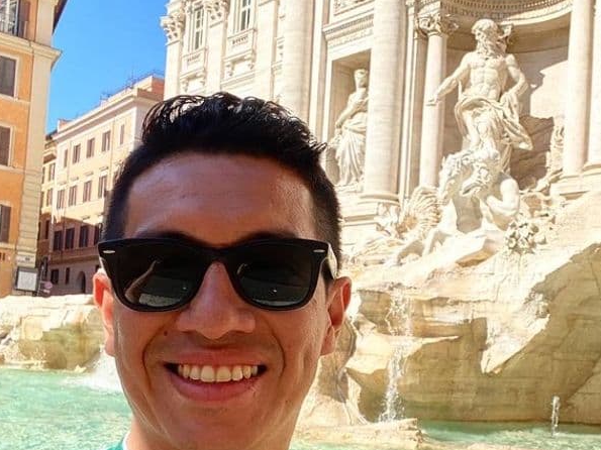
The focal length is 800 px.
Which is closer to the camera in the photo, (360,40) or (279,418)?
(279,418)

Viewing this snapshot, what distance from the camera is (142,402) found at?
0.96m

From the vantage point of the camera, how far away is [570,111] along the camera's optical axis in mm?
14743

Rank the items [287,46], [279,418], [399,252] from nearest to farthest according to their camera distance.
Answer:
[279,418], [399,252], [287,46]

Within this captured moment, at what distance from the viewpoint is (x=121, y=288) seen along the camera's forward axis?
98cm

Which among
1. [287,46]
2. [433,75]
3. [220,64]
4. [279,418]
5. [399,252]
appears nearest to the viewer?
[279,418]

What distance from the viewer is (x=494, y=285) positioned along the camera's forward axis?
8257mm

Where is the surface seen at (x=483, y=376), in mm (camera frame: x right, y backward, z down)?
(1873, -8005, 1559)

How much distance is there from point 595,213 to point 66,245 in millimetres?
36064

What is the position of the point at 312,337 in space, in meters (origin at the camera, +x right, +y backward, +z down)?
(0.02, -1.04, 0.15)

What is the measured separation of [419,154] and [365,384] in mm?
11047

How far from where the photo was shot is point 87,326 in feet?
39.7

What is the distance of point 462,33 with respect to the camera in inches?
740

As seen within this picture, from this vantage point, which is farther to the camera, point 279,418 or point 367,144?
point 367,144

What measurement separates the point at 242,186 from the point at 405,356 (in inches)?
280

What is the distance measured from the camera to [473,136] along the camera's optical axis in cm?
1579

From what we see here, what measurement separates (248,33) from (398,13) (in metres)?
7.20

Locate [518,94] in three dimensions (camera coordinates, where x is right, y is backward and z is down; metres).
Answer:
(4.43, -16.15, -2.65)

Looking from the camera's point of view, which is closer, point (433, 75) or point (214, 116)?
point (214, 116)

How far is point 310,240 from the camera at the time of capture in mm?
990

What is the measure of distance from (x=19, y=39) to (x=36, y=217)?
580cm

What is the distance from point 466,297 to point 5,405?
4.55 meters

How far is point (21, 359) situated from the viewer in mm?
12704
